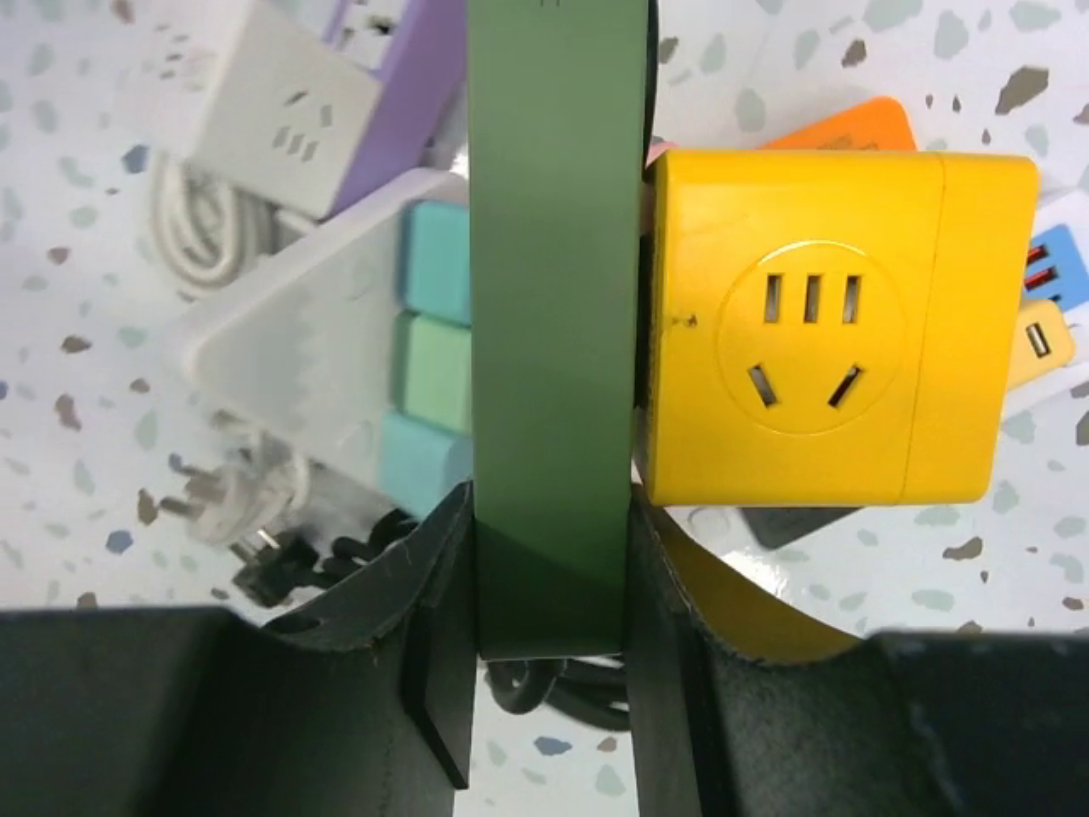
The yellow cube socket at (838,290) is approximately 62 mm in width.
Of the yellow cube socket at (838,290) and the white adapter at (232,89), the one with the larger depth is the white adapter.
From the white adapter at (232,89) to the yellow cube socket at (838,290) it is 205 mm.
